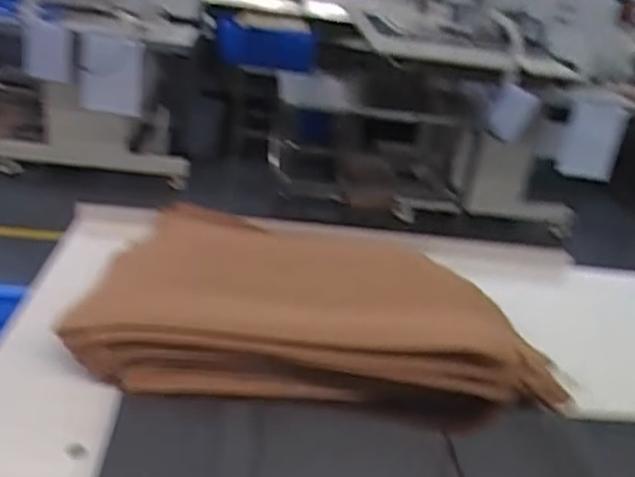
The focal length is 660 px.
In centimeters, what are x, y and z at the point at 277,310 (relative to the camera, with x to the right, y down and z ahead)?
(-3.3, 6.0, 55.4)

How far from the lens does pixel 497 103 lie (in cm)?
278.5

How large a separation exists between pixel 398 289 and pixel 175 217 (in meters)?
0.283

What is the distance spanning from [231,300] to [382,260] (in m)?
0.206

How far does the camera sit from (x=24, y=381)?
498 mm

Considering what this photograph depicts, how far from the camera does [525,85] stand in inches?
108.04

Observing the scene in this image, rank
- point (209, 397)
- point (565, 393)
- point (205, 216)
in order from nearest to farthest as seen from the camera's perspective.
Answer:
point (209, 397)
point (565, 393)
point (205, 216)

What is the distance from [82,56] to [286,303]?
230.9 cm

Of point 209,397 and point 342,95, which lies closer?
point 209,397

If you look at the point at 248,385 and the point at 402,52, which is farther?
the point at 402,52

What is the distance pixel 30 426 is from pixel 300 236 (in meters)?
0.359

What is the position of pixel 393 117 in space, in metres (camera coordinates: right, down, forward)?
(0.322, -0.513, 2.811)

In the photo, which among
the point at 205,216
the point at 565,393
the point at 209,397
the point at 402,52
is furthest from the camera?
the point at 402,52

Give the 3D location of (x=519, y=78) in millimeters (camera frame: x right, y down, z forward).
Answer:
(832, -658, 2729)

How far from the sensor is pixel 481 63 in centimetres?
269.5

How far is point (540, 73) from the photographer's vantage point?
2708 millimetres

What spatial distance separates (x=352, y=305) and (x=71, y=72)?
2489 mm

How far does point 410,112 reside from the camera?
2.854 meters

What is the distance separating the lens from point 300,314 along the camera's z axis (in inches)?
21.97

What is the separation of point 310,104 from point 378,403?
224.7 cm

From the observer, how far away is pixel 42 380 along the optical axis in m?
0.501

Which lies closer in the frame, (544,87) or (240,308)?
(240,308)

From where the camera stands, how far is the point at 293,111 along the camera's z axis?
2723mm
